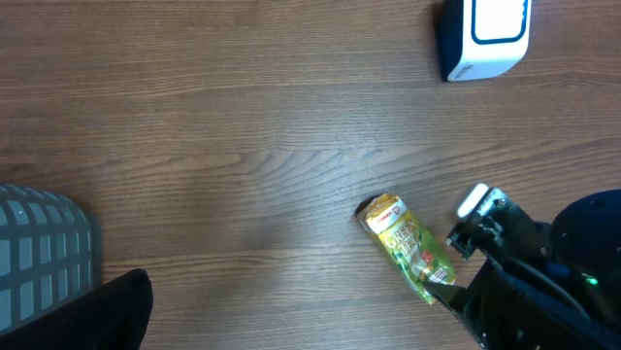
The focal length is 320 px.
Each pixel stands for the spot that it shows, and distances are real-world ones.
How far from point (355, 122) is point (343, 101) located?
1.27 inches

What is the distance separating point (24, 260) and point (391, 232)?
339 millimetres

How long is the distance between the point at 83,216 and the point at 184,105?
0.570 feet

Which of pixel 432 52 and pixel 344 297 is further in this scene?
pixel 432 52

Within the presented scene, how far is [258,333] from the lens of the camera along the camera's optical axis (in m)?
0.39

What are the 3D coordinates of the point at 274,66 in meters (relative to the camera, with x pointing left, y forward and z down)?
(0.051, 0.420, -0.146)

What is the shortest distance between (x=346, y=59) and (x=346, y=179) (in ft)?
0.54

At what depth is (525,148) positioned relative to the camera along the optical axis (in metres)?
0.44

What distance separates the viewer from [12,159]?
37.9 centimetres

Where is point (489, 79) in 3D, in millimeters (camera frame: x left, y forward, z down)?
(-254, 447, -138)

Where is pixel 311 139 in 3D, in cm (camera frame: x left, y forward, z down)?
(0.0, 41.5, -4.8)

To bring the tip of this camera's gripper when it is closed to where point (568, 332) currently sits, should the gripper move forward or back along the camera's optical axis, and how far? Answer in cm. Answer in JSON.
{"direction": "back", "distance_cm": 3.1}

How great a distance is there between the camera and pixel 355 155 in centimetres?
41.9

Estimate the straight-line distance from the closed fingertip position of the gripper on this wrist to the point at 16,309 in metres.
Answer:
0.27

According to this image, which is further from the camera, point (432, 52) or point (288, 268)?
point (432, 52)

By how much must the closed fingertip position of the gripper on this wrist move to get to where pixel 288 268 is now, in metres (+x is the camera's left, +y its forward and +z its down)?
(0.029, 0.302, 0.083)

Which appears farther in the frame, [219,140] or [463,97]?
[463,97]

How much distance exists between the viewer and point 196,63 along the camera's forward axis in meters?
0.41

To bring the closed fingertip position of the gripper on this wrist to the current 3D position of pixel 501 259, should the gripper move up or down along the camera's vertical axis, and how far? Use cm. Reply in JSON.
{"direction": "down", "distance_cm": 3.0}

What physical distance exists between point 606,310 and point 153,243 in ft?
1.36

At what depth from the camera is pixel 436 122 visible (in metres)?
0.43

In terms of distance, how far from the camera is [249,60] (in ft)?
1.37

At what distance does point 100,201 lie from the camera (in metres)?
0.38

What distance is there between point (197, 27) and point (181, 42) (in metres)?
0.03

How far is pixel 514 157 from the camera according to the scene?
440mm
